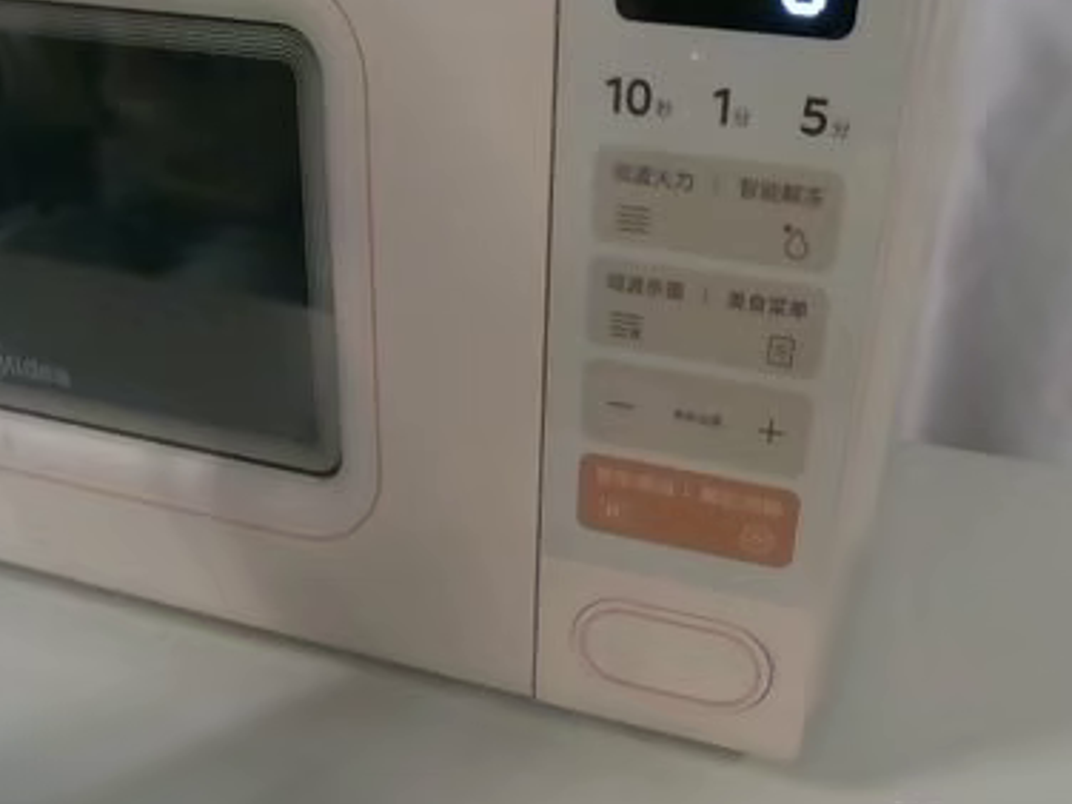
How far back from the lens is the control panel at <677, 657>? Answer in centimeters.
Estimated at 31.4 centimeters.
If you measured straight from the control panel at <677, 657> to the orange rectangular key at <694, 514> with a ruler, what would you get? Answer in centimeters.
Just about 4.6 centimeters.
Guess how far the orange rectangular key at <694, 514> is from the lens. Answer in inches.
Somewhere near 11.5 inches.
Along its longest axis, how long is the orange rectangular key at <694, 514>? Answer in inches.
2.3 inches end to end.
